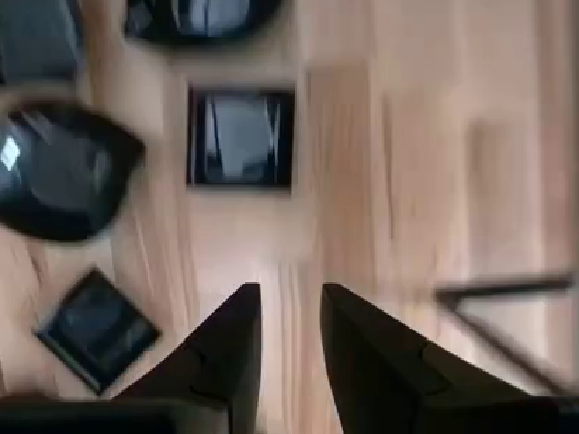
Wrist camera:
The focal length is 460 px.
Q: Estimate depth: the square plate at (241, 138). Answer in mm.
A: 272 mm
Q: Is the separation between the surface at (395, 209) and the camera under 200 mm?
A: no
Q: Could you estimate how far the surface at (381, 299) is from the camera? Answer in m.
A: 0.288 m
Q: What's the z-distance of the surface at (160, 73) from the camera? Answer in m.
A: 0.271 m
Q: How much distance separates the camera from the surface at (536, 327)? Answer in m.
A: 0.292 m
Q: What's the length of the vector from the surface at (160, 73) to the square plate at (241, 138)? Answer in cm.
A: 6.3 cm
